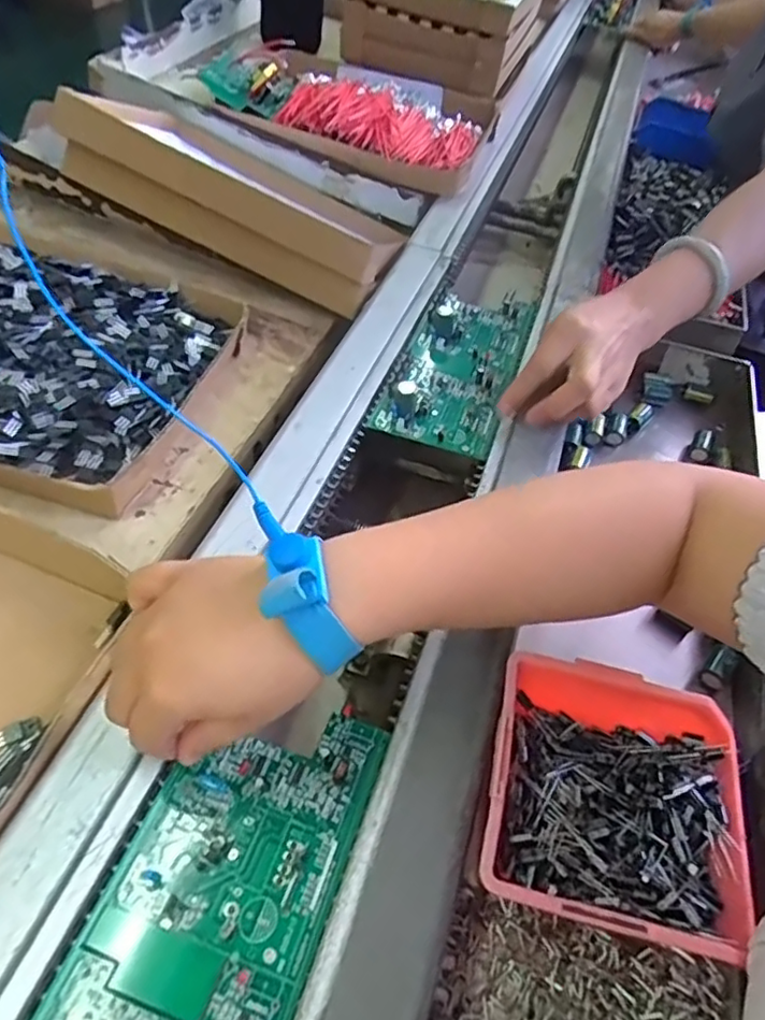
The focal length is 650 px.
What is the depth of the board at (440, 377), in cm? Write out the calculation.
Opposite edges: (511, 300), (456, 454)
True span ≈ 14.0 cm
Span in the image = sqrt((511 - 456)^2 + (454 - 300)^2) = 164 px
Depth = focal length * true span / span in the image = 650 * 14.0 / 164 = 55.5 cm
